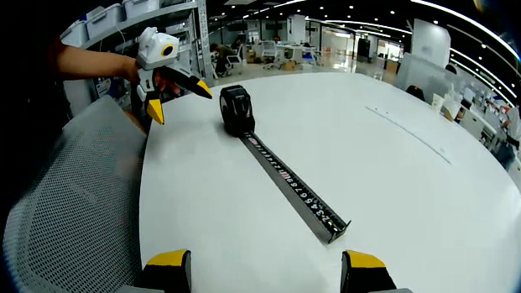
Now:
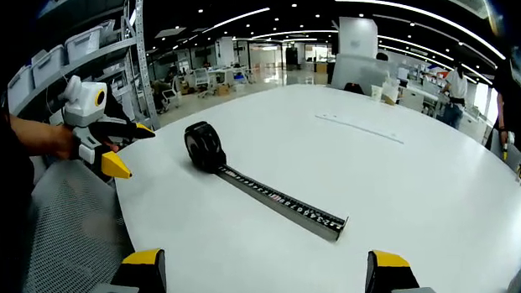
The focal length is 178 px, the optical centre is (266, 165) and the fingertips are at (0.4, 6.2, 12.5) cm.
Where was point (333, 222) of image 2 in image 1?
[332, 222]
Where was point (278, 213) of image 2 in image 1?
[282, 193]
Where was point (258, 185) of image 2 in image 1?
[274, 159]
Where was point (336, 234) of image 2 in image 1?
[330, 236]
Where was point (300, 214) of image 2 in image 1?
[302, 200]
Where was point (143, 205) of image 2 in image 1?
[164, 152]
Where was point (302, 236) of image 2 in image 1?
[298, 225]
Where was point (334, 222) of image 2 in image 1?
[333, 222]
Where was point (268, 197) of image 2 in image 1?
[278, 173]
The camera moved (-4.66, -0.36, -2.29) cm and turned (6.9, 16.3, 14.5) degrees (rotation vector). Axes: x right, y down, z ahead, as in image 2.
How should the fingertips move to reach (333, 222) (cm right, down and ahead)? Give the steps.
Same point in image 1: (332, 222)
Lens distortion: small
With the camera's turn undone = (332, 222) rotated by (-6.9, -16.3, -14.5) degrees = (295, 230)
Parallax in x = 295 − 333 = -38 px
Pixels from centre = 295 − 266 = 29 px
Depth = (focal length × move right − pixels from centre × move ahead) ÷ parallax = (178 × (-4.66) − 29 × (-2.29)) ÷ (-38) = (-829.48 − (-66.41)) ÷ (-38) = -763.07 ÷ (-38) = 20.1 cm
Right of the camera ≈ 8.3 cm
Down from the camera ≈ 7.1 cm
From the fingertips = (right, down, depth) − fingertips = (8.3, 7.1, 20.1) − (0.4, 6.2, 12.5) = (7.9, 0.9, 7.6) cm
Between the fingers? no
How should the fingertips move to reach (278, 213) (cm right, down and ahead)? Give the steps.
Same point in image 1: (282, 193)
Lens distortion: small
With the camera's turn undone = (282, 193) rotated by (-6.9, -16.3, -14.5) degrees = (241, 217)
Parallax in x = 241 − 278 = -37 px
Pixels from centre = 241 − 266 = -25 px
Depth = (focal length × move right − pixels from centre × move ahead) ÷ parallax = (178 × (-4.66) − (-25) × (-2.29)) ÷ (-37) = (-829.48 − 57.25) ÷ (-37) = -886.73 ÷ (-37) = 24.0 cm
Right of the camera ≈ 1.7 cm
Down from the camera ≈ 6.7 cm
From the fingertips = (right, down, depth) − fingertips = (1.7, 6.7, 24.0) − (0.4, 6.2, 12.5) = (1.3, 0.5, 11.5) cm
Between the fingers? no
